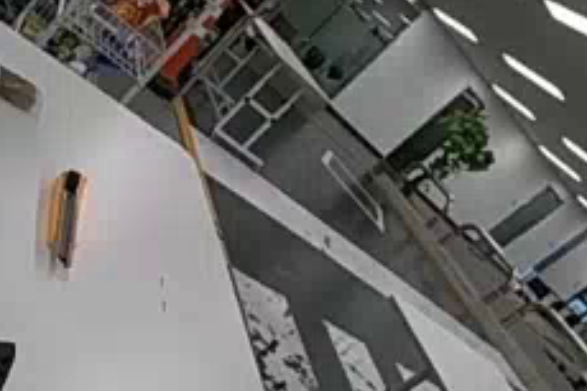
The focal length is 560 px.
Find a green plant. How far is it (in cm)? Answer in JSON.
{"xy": [465, 157], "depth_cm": 693.7}
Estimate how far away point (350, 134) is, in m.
7.21
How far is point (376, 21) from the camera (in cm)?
669.9
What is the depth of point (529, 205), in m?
7.40
